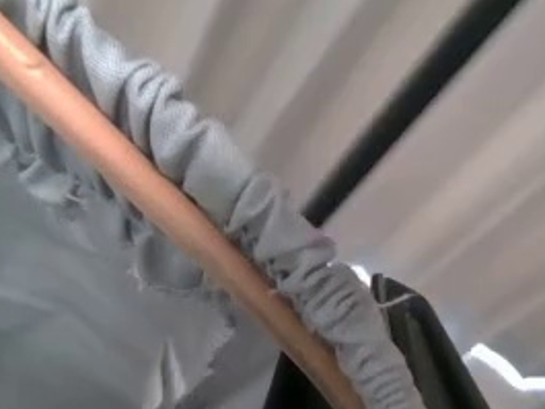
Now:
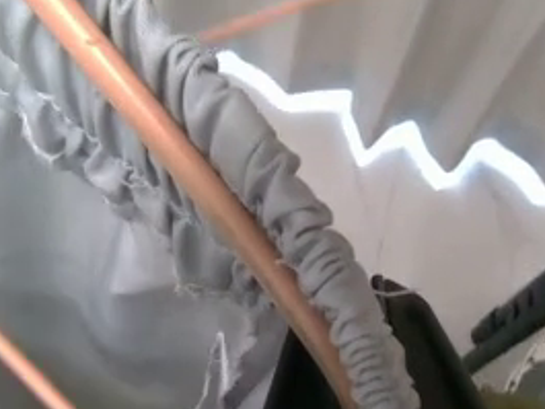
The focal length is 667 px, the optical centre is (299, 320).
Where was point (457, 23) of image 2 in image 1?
[224, 96]
